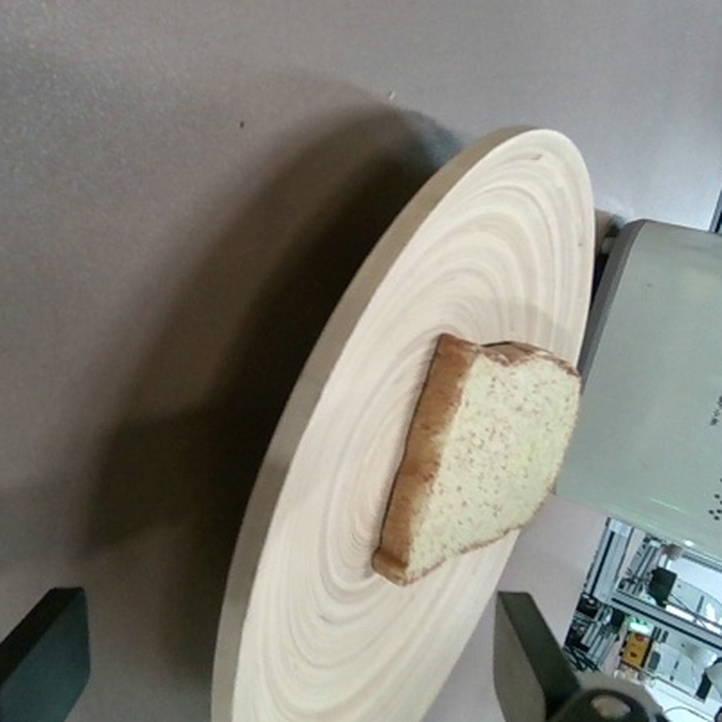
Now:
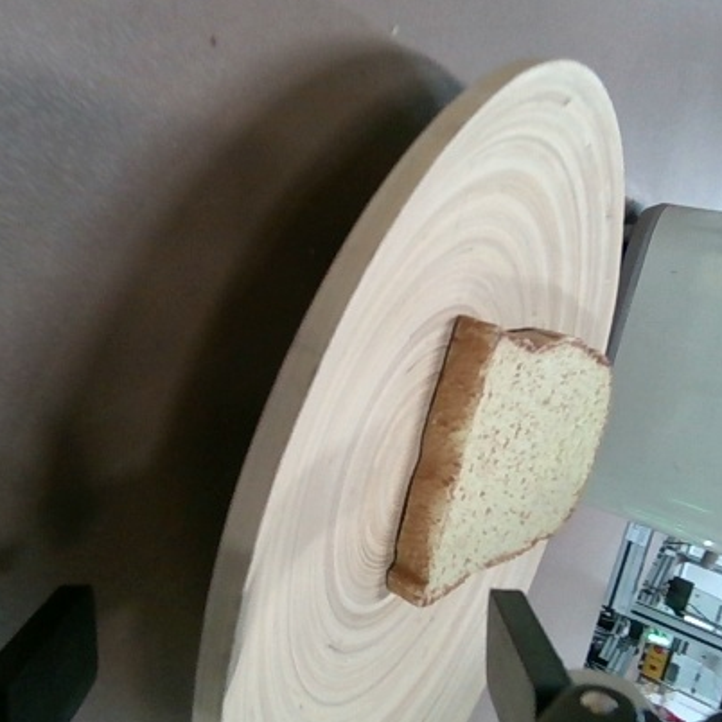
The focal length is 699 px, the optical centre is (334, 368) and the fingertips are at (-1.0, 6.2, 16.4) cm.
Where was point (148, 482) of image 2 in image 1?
[182, 460]
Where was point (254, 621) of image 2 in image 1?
[260, 594]
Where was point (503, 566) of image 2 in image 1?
[477, 553]
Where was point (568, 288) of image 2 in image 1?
[543, 306]
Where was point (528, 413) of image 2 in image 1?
[502, 419]
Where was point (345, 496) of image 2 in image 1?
[338, 490]
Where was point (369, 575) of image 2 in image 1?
[356, 557]
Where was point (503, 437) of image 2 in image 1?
[479, 439]
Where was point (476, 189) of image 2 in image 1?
[460, 231]
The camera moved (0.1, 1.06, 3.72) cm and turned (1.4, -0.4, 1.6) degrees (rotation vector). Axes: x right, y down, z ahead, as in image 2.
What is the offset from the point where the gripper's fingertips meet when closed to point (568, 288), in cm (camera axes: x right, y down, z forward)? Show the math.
Same point in image 1: (543, 306)
Lens distortion: small
Corrected for the turn = (543, 306) rotated by (-1.4, 0.4, -1.6) degrees = (546, 317)
Shift in y = 317 − 288 = 29 px
Pixels from centre = 317 − 368 = -51 px
Depth = (focal length × move down − pixels from centre × move ahead) ÷ shift = (699 × 1.06 − (-51) × 3.72) ÷ 29 = (740.94 − (-189.72)) ÷ 29 = 930.66 ÷ 29 = 32.1 cm
Right of the camera = (x − centre x) × depth ÷ focal length = (568 − 334) × 32.1 ÷ 699 = 10.7 cm
Down from the camera = (y − centre y) × depth ÷ focal length = (288 − 368) × 32.1 ÷ 699 = -3.7 cm
Offset = (right, down, depth) − fingertips = (10.7, -3.7, 32.1) − (-1.0, 6.2, 16.4) = (11.7, -9.9, 15.7) cm
Between the fingers? no
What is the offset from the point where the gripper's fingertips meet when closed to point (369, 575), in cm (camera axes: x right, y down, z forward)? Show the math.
Same point in image 1: (356, 557)
Lens distortion: small
Corrected for the turn = (356, 557) rotated by (-1.4, 0.4, -1.6) degrees = (367, 575)
Shift in x = 367 − 369 = -2 px, too small to triangulate
Depth ≈ 25.4 cm
Right of the camera = (x − centre x) × depth ÷ focal length = (369 − 334) × 25.4 ÷ 699 = 1.3 cm
Down from the camera = (y − centre y) × depth ÷ focal length = (575 − 368) × 25.4 ÷ 699 = 7.5 cm
Offset = (right, down, depth) − fingertips = (1.3, 7.5, 25.4) − (-1.0, 6.2, 16.4) = (2.3, 1.3, 9.0) cm
Between the fingers? no
